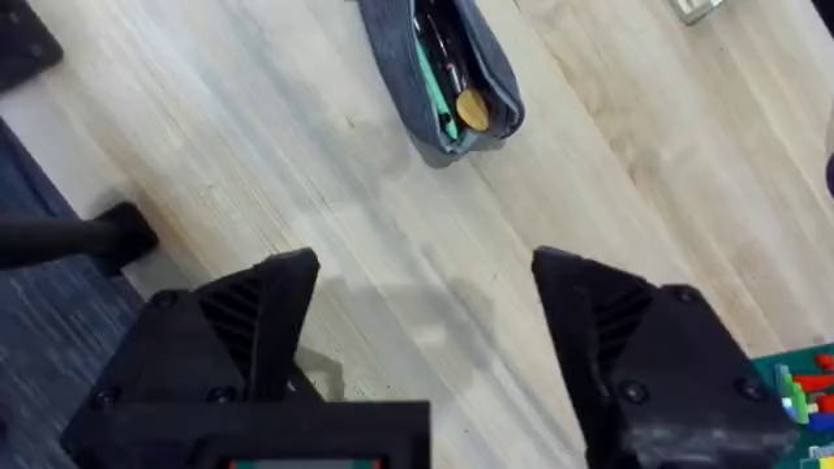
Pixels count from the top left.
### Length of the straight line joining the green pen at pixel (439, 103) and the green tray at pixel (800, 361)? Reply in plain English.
Around 493 millimetres, point to point.

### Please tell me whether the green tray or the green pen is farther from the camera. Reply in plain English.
The green tray sits farther back.

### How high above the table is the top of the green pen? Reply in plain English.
Its top is 38 millimetres up.

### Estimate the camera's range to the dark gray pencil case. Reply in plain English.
409 millimetres.

